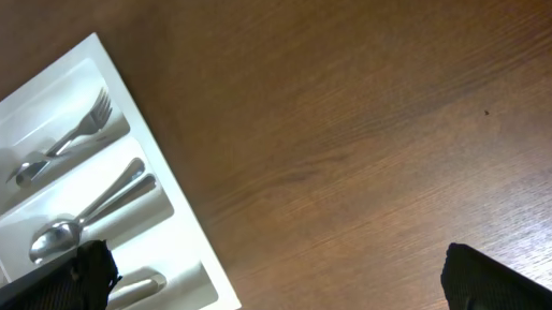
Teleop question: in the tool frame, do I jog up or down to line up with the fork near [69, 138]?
Down
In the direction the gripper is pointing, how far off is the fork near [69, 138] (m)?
0.325 m
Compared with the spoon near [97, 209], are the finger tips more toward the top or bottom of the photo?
Bottom
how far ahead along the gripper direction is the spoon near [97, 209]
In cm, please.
28.5 cm
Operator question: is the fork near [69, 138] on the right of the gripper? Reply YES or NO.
NO
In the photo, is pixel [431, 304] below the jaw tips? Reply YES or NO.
YES
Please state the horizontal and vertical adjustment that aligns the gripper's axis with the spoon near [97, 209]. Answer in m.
Left: 0.227 m, down: 0.201 m
